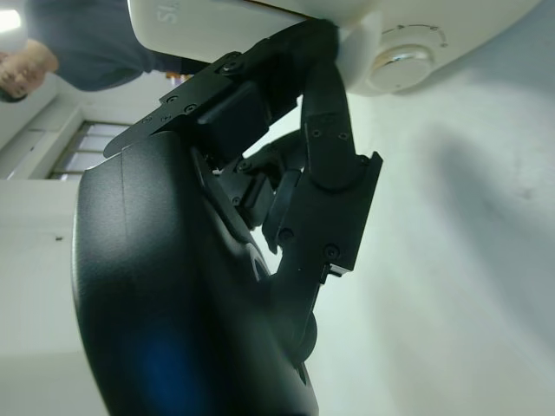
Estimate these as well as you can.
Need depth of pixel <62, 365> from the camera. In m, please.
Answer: about 1.58 m
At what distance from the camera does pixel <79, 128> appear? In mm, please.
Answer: about 3462 mm
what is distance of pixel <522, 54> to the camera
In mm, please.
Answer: about 89 mm
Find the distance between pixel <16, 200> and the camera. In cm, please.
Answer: about 246 cm
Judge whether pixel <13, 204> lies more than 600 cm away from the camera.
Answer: no
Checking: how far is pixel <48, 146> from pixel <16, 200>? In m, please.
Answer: about 0.80 m
